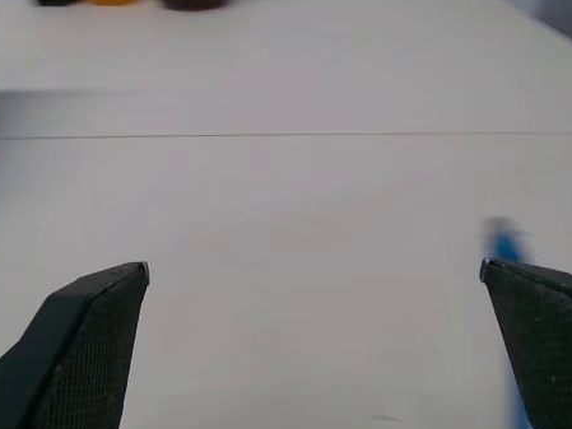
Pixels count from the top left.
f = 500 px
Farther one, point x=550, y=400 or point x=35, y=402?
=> point x=550, y=400
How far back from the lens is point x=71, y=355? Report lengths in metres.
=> 0.06
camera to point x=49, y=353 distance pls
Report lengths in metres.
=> 0.06
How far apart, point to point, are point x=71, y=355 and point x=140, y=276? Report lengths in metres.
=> 0.03
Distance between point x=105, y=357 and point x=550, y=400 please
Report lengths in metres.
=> 0.07
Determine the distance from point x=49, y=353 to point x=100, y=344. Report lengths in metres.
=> 0.01
